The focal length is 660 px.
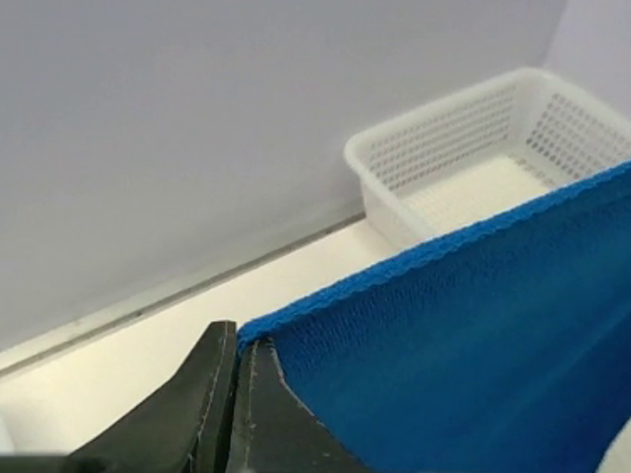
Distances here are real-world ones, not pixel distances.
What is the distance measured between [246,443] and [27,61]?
476 mm

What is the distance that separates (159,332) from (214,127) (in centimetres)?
23.0

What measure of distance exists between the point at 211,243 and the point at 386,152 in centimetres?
23.5

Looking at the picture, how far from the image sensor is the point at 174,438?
82mm

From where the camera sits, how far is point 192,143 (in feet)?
2.095

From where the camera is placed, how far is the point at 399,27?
0.708 m

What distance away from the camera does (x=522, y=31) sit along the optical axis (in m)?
0.846

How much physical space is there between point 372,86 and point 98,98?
1.056 feet

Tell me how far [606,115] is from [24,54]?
2.268ft

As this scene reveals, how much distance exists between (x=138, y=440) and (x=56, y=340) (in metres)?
0.662

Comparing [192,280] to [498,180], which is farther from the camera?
[498,180]

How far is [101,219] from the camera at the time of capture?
63.2 cm

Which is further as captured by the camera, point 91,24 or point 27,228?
point 27,228

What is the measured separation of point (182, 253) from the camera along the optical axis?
2.427 ft

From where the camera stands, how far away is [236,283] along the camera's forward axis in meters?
0.758

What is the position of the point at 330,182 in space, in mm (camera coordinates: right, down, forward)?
(17, -65, 819)

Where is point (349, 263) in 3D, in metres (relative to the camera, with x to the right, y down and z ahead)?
(0.039, 0.033, 0.793)

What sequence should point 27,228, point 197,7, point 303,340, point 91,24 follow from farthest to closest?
point 27,228 → point 197,7 → point 91,24 → point 303,340

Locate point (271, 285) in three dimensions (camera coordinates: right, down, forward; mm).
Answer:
(-51, 57, 760)

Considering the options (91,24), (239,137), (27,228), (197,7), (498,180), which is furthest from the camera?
(498,180)

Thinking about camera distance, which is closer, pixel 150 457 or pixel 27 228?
pixel 150 457

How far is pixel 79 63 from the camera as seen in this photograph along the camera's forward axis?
0.509m

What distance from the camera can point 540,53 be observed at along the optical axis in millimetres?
910
